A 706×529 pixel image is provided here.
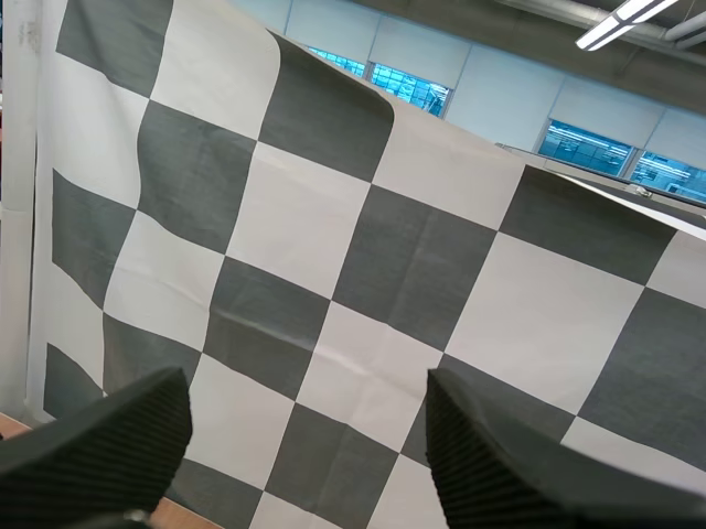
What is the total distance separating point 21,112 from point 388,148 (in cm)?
52.8

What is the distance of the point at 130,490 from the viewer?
0.089 metres

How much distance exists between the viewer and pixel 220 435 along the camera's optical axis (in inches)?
24.30

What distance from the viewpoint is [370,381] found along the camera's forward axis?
54.4 cm

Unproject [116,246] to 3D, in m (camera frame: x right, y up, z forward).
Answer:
(-0.338, 0.032, 0.601)

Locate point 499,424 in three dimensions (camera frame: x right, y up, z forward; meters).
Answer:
(0.027, -0.030, 0.081)

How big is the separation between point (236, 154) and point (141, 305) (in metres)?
0.262

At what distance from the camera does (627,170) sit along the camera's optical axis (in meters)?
5.003

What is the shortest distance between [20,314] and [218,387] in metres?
0.405

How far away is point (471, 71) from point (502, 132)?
2.639 ft

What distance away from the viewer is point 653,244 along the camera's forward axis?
0.415 metres

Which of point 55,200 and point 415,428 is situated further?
point 55,200

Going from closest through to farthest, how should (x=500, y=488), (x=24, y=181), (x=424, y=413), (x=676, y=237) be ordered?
(x=500, y=488) → (x=676, y=237) → (x=424, y=413) → (x=24, y=181)

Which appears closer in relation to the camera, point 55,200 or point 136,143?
point 136,143

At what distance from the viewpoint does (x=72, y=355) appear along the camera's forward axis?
693 mm

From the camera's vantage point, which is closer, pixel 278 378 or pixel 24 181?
pixel 278 378

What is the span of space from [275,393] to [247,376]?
4.6cm

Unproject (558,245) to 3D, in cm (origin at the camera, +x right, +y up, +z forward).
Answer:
(20.8, 2.4, 43.7)

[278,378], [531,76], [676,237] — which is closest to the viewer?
[676,237]

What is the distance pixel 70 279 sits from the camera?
64.8 cm

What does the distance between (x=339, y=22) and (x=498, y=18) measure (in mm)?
1834

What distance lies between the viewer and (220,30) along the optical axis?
502 mm

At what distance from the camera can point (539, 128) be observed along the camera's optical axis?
4.978m
